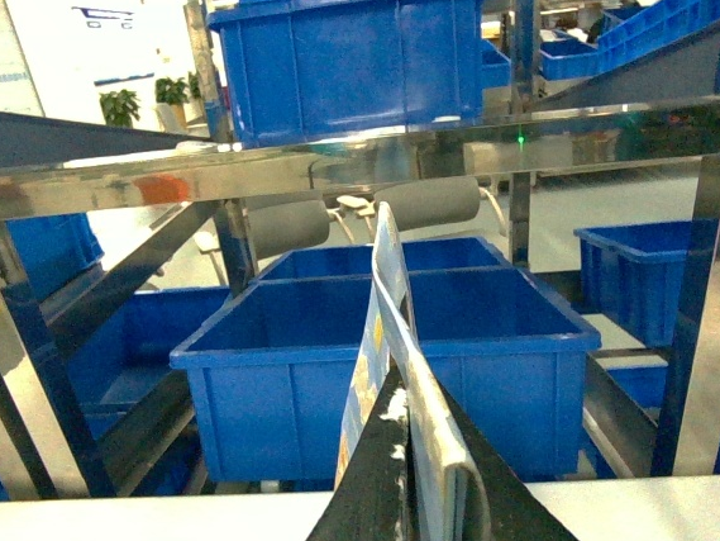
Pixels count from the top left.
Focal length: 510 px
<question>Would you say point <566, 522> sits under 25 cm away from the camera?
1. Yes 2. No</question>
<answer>2</answer>
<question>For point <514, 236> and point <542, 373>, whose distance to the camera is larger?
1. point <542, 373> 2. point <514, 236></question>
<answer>2</answer>
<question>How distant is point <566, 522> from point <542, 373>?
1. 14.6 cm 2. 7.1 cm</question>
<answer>1</answer>
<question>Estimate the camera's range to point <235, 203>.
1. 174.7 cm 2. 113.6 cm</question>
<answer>2</answer>
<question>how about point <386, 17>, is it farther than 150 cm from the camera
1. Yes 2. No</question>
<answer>2</answer>
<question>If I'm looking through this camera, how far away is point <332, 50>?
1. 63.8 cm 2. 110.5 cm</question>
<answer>1</answer>
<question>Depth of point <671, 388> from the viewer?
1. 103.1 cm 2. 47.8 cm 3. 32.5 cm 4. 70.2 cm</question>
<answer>2</answer>
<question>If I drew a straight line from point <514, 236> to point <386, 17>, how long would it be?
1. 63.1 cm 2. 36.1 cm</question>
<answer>1</answer>
